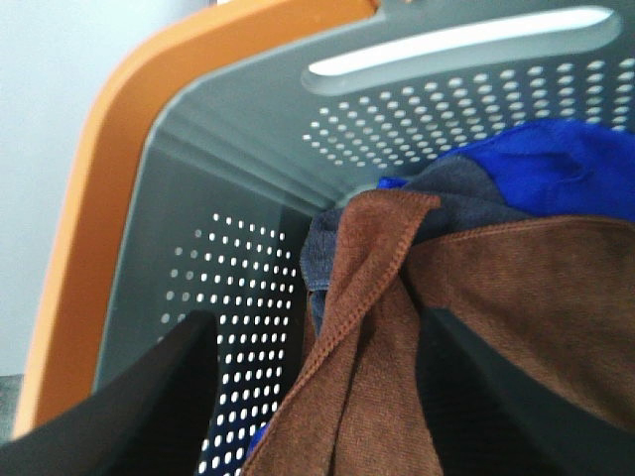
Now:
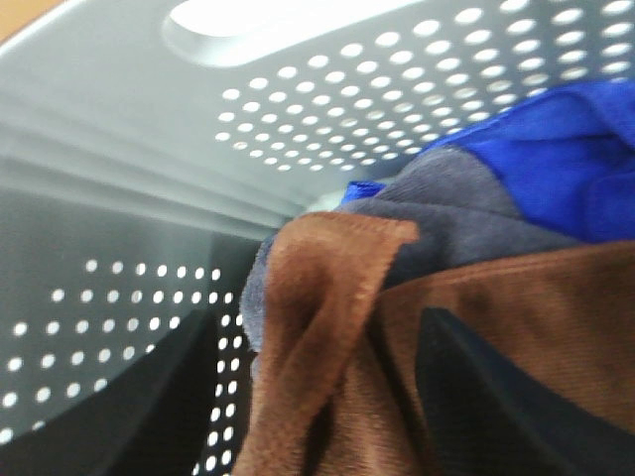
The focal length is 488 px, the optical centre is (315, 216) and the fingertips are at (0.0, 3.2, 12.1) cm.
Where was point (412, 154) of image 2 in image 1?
[431, 158]
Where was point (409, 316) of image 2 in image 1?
[426, 261]
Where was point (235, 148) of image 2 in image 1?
[312, 146]
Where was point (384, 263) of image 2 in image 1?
[420, 218]
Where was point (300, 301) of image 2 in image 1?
[361, 243]
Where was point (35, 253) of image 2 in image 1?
[189, 204]
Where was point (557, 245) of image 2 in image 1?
[524, 218]
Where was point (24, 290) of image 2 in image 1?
[183, 227]
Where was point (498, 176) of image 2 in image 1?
[491, 176]
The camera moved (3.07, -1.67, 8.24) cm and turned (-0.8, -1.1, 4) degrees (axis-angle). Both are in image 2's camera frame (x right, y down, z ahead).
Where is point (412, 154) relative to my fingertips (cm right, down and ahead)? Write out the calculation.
In image 1: (431, 158)
Lens distortion: small
With the camera's turn undone = (431, 158) rotated by (0.8, 1.1, -4) degrees = (437, 142)
Parallax in x = 437 - 412 = 25 px
Pixels from centre = 437 - 315 = 122 px
Depth = (focal length · move right - pixels from centre · move ahead) / parallax = (488 · 3.07 - 122 · 8.24) / 25 = (1498.16 - 1005.28) / 25 = 492.88 / 25 = 19.7 cm
Right of the camera = (x - centre x) · depth / focal length = (412 - 315) · 19.7 / 488 = 3.9 cm
Down from the camera = (y - centre y) · depth / focal length = (154 - 216) · 19.7 / 488 = -2.5 cm
Offset = (right, down, depth) - fingertips = (3.9, -2.5, 19.7) - (0.0, 3.2, 12.1) = (3.9, -5.7, 7.6) cm
Is that point where the fingertips would close? no
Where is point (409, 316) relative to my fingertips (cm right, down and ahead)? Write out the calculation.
In image 1: (426, 261)
Lens distortion: small
With the camera's turn undone = (426, 261) rotated by (0.8, 1.1, -4) degrees = (438, 246)
Parallax in y = 246 - 316 = -70 px
Pixels from centre = 246 - 216 = 30 px
Depth = (focal length · move down - pixels from centre · move ahead) / parallax = (488 · (-1.67) - 30 · 8.24) / (-70) = (-814.96 - 247.2) / (-70) = -1062.16 / (-70) = 15.2 cm
Right of the camera = (x - centre x) · depth / focal length = (409 - 315) · 15.2 / 488 = 2.9 cm
Down from the camera = (y - centre y) · depth / focal length = (316 - 216) · 15.2 / 488 = 3.1 cm
Offset = (right, down, depth) - fingertips = (2.9, 3.1, 15.2) - (0.0, 3.2, 12.1) = (2.9, -0.1, 3.1) cm
Is that point where the fingertips would close? no
